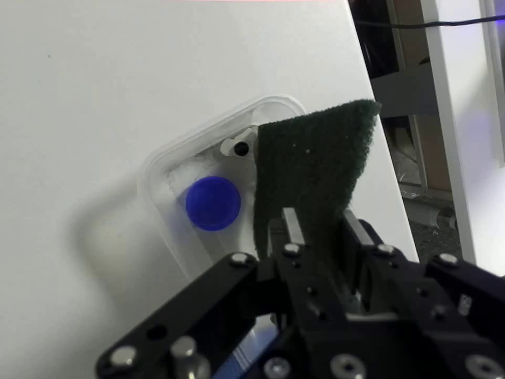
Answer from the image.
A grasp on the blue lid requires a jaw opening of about 4 cm.
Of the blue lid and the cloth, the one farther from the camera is the blue lid.
